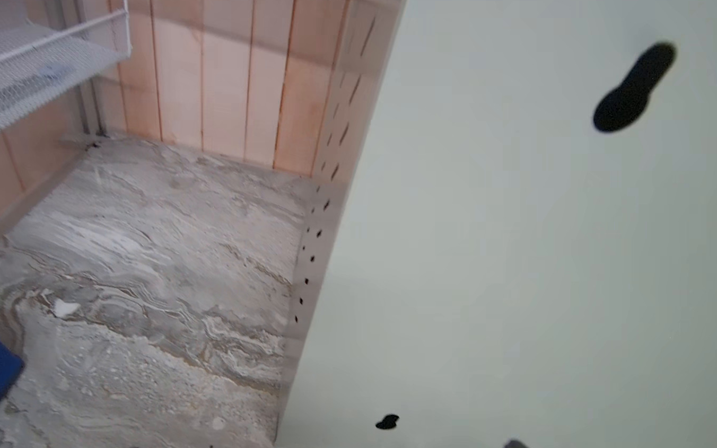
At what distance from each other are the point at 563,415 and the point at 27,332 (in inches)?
16.66

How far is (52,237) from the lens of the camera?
13.91 inches

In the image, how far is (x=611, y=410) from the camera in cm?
23.8

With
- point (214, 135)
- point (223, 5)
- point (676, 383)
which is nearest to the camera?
point (676, 383)

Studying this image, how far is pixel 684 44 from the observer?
0.372ft

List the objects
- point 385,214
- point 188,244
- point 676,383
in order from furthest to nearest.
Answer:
point 188,244, point 676,383, point 385,214

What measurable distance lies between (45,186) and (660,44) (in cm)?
54.7

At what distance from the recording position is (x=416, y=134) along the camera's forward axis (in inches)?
4.86

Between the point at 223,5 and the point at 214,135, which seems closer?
the point at 223,5

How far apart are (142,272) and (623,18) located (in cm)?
39.7

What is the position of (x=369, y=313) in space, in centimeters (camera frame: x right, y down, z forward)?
(0.5, 4.2, 17.5)

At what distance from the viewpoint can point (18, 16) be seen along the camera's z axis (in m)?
0.379

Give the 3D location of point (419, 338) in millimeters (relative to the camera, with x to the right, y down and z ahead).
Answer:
(31, 57, 188)

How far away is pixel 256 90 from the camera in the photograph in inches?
21.09

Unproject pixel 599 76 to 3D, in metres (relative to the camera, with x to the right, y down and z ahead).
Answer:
(0.070, -0.040, 0.117)

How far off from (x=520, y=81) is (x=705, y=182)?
0.081m

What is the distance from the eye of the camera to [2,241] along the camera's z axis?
331 millimetres

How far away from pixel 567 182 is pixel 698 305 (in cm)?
10.5

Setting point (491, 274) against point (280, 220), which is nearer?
point (491, 274)

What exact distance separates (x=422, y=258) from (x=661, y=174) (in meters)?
0.085

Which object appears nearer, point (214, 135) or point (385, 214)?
point (385, 214)

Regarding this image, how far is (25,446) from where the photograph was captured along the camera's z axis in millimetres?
217

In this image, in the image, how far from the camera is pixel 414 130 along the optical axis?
0.123 m
